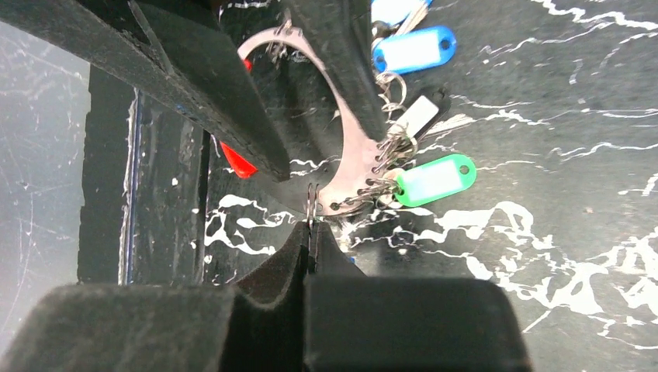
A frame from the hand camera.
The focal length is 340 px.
In terms of distance from the camera, does the spot at [66, 186] exceed the spot at [360, 198]? Return JSON. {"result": true}
camera distance: the spot at [414, 268] less than the spot at [285, 170]? Return JSON. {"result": false}
Report the depth value at the spot at [368, 184]. Report lengths in inches. Return JSON. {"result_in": 6.9}
